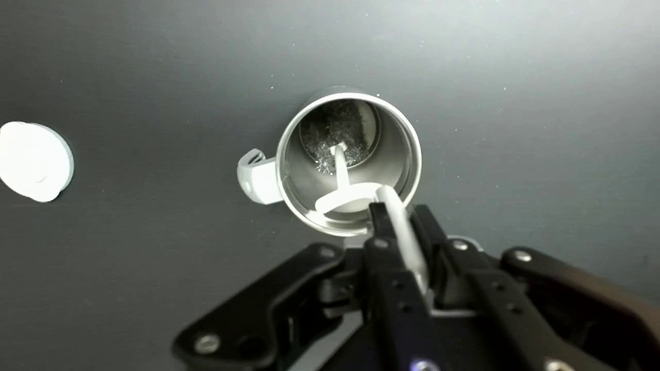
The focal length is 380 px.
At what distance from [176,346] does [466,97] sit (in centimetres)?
42.5

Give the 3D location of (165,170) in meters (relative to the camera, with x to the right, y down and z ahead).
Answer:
(-0.200, -0.020, 0.456)

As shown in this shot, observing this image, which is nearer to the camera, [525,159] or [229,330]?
[229,330]

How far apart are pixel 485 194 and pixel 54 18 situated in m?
0.53

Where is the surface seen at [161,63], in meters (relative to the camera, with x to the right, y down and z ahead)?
(-0.191, -0.139, 0.424)

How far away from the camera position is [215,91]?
1.418 feet

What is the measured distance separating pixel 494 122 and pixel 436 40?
11.7 centimetres

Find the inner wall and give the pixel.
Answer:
(396, 154)

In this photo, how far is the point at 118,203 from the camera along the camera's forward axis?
1.531ft

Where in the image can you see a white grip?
[345, 199]

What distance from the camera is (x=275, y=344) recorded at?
0.09 m

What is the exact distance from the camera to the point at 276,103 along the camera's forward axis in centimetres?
43.6

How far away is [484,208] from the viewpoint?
1.548 ft

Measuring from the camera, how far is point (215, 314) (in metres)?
0.09

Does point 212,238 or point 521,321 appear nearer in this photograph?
point 521,321

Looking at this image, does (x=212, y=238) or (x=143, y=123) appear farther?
(x=212, y=238)

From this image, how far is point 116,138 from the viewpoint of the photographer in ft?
1.46

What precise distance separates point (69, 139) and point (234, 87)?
20.6 cm

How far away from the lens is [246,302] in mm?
96
